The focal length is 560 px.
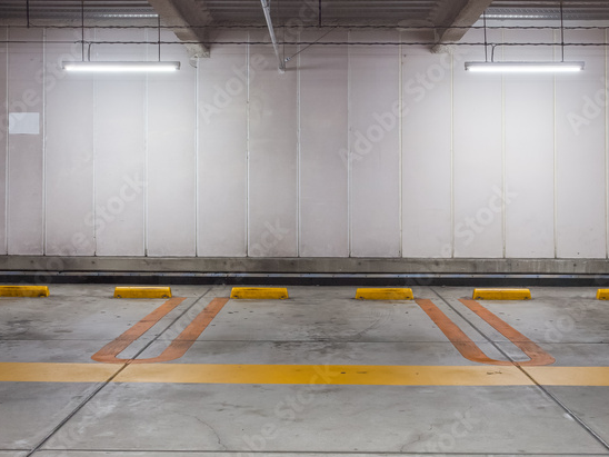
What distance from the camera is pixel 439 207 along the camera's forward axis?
1054 cm

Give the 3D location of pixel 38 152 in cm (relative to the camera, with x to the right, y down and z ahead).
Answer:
(-512, -147, 1096)

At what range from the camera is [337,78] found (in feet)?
34.7

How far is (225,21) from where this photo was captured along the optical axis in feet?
34.5

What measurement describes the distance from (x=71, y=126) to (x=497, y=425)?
9.77 meters

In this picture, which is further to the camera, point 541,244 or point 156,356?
point 541,244

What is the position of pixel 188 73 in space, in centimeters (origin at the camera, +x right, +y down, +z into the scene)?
(-222, -298, 1075)

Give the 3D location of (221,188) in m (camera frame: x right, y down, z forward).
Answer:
(-1.57, -0.77, 10.73)

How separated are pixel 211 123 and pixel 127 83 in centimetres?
182

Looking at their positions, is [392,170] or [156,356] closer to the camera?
[156,356]

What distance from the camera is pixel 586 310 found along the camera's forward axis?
7995mm

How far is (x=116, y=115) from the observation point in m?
10.9

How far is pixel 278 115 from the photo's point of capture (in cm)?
1063

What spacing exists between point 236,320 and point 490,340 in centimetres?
318

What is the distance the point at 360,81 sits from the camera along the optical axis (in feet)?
34.6

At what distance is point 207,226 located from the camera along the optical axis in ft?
35.4

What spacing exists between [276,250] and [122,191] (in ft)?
10.4

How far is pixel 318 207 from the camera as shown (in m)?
10.6

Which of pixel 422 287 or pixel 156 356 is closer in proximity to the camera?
pixel 156 356

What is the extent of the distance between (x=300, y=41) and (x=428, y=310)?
5.74 meters

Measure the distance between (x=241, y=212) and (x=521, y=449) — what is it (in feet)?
26.0
